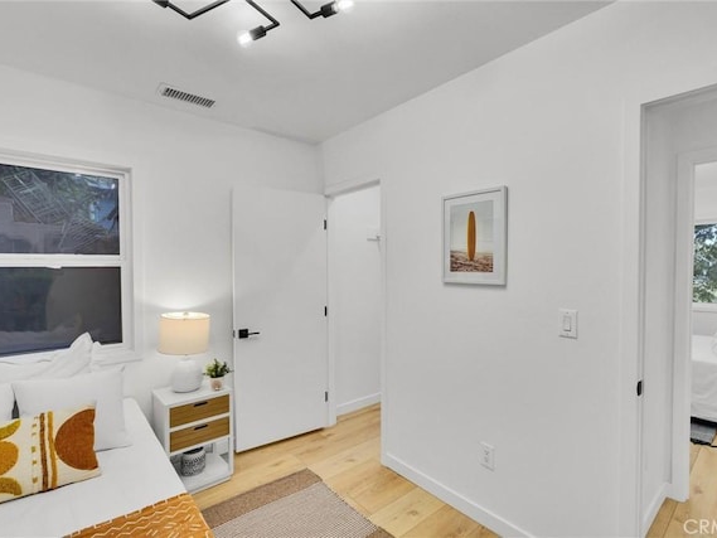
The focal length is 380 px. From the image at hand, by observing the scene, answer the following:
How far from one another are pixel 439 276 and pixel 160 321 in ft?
5.95

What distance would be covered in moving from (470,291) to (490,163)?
708mm

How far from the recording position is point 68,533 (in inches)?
52.0

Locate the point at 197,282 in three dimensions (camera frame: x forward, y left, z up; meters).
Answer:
(2.86, 1.18, -0.10)

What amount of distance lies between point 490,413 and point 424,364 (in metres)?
0.51

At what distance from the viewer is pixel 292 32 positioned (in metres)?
1.79

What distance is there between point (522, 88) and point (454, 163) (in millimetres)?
505

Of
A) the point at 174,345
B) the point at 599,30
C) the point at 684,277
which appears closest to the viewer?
the point at 599,30

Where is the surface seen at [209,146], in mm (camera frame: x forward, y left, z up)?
(2895, 1103, 913)

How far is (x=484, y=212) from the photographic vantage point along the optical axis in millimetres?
2017

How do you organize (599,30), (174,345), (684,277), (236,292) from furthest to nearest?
1. (236,292)
2. (174,345)
3. (684,277)
4. (599,30)

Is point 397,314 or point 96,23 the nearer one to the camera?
point 96,23

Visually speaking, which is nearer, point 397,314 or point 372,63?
point 372,63

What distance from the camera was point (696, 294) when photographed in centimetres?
467

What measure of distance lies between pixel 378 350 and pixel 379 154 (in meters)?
2.13

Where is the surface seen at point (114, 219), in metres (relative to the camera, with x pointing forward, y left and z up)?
(2.65, 1.65, 0.33)

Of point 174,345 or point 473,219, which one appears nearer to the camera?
point 473,219

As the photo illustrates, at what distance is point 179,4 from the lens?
162cm

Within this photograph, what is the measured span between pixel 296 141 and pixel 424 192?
1.47 meters

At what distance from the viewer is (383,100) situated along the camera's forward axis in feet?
8.14

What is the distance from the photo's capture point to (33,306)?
2.40 m

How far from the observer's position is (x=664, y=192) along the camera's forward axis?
1907 millimetres

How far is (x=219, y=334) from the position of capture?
297 centimetres
